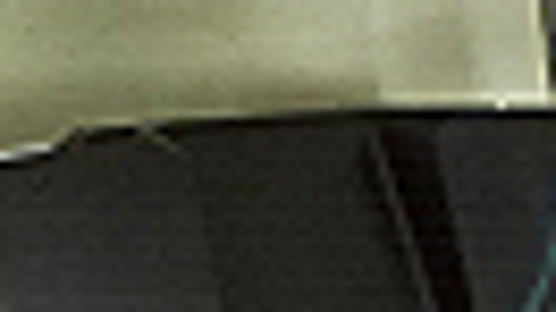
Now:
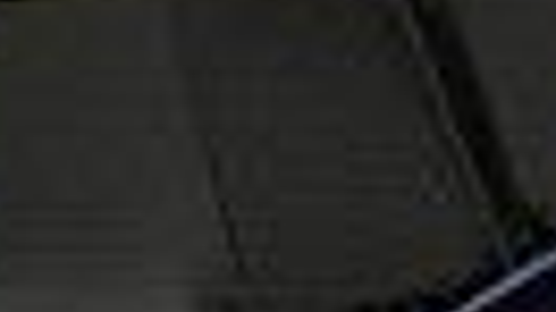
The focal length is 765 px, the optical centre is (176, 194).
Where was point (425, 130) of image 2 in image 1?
[386, 283]
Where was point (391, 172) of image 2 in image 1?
out of view
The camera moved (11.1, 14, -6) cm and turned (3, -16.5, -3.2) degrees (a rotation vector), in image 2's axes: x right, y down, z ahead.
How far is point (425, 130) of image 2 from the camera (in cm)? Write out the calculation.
Same point in image 1: (386, 283)
Lens distortion: small
Without the rotation = (386, 283) rotated by (-3, 16.5, 3.2) degrees = (647, 359)
Parallax in y = 359 - 130 = 229 px
Pixels from centre = 359 - 194 = 165 px
Depth = (focal length · move down - pixels from centre · move ahead) / parallax = (765 · 14 - 165 · (-6)) / 229 = (10710 - (-990)) / 229 = 11700 / 229 = 51.1 cm
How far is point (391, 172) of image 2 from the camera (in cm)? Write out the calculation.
Same point in image 1: out of view, so can't triangulate
Depth ≈ 49.6 cm
